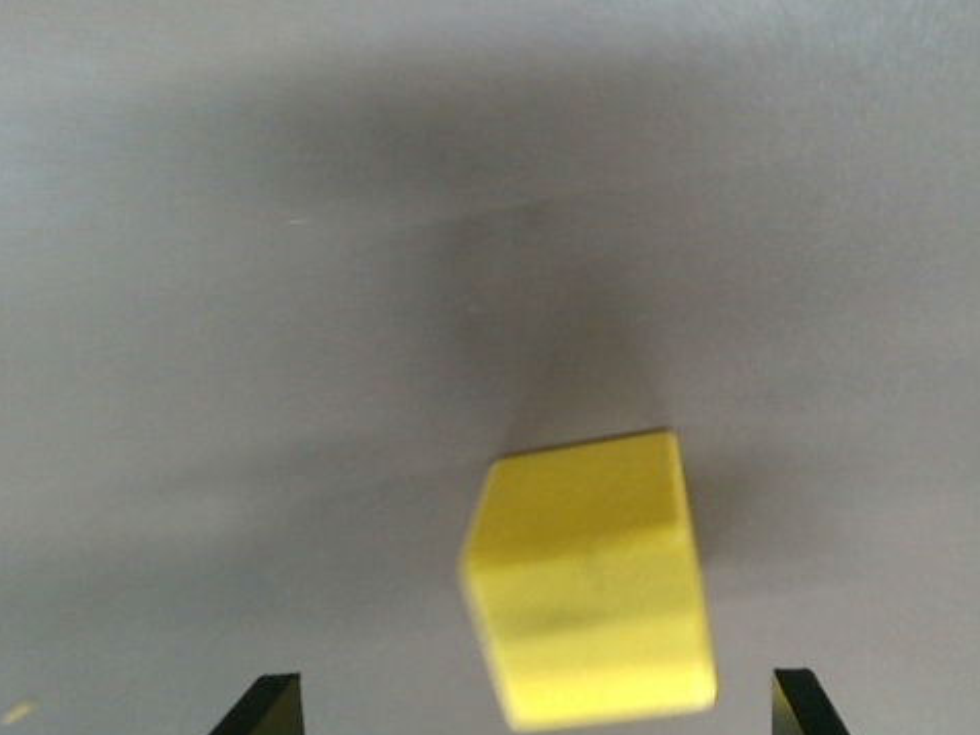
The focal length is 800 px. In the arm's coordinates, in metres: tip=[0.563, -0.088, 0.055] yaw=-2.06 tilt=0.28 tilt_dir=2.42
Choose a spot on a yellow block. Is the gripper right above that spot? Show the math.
Yellow block: pixel (579, 573)
Spot straight below the gripper: (545, 649)
Offset right in the picture ≈ 0.008 m
Offset up in the picture ≈ 0.019 m
Picture right, in the arm's axes = (cos(yaw), sin(yaw)) = (cos(-2.06), sin(-2.06)) = (-0.470, -0.883)
Picture up, in the arm's axes = (-sin(yaw), cos(yaw)) = (0.883, -0.470)
Move = offset right × picture right + offset up × picture up = 0.008 × (-0.470, -0.883) + 0.019 × (0.883, -0.470) = (0.013, -0.016) m
Goal = tip + move = (0.563, -0.088) + (0.013, -0.016) = (0.576, -0.104) m
Distance to move = √(0.013² + (-0.016)²) = 0.021 m
Lined up (within 0.02 m)? 0.021 ≥ 0.02, so no
